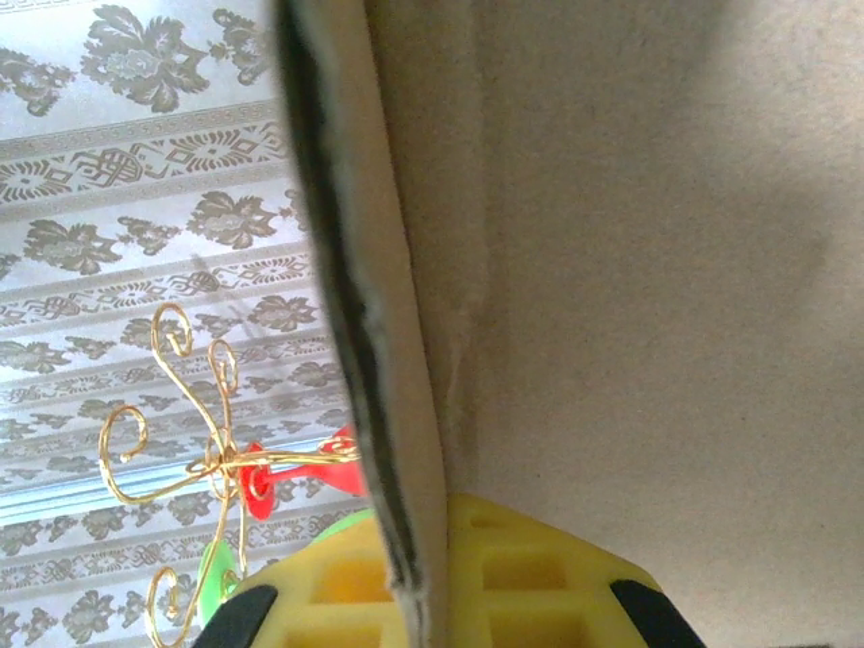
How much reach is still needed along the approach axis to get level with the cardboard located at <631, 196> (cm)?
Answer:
2.5
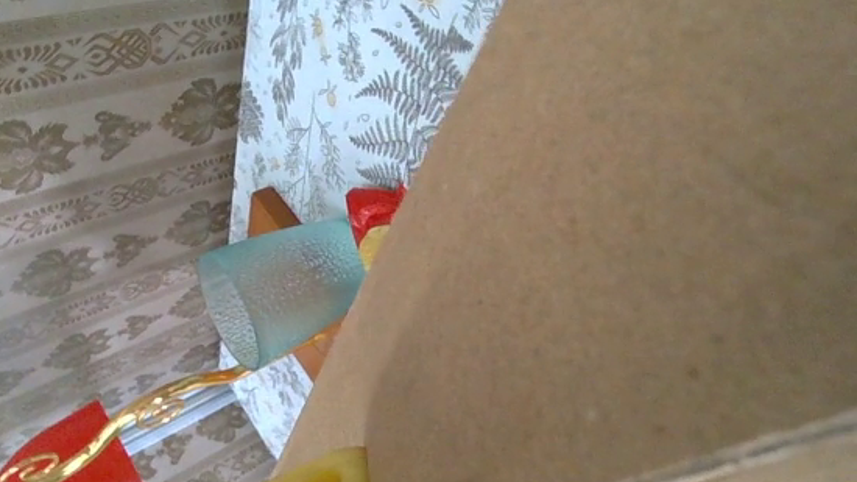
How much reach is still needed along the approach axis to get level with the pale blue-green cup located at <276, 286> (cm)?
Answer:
23.4
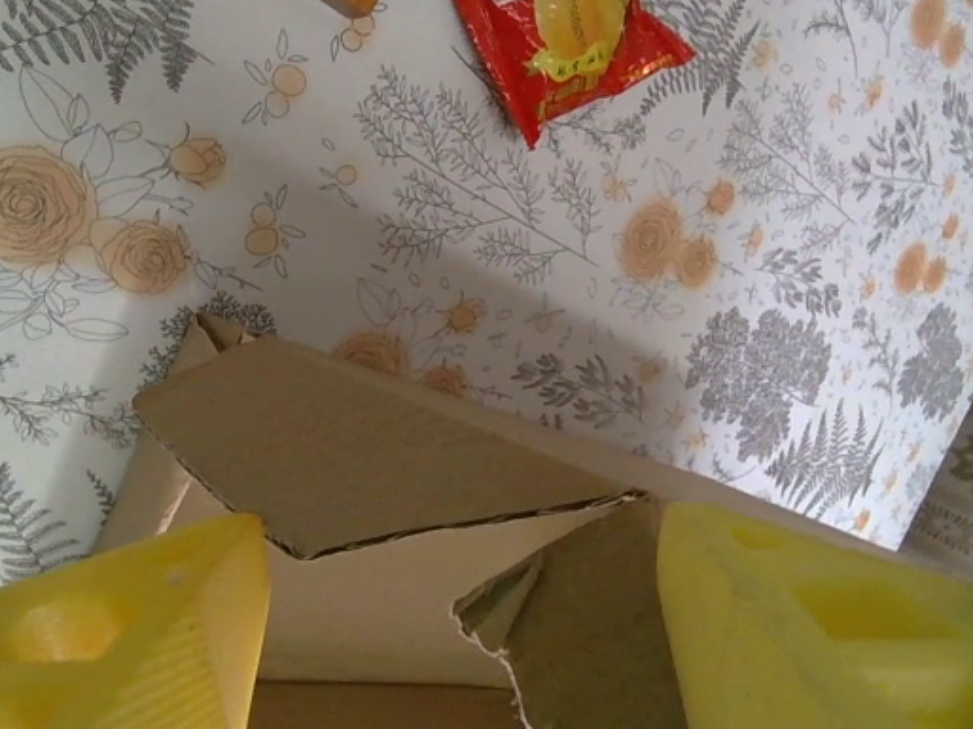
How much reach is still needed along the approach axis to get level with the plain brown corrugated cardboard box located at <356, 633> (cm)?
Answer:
17.1
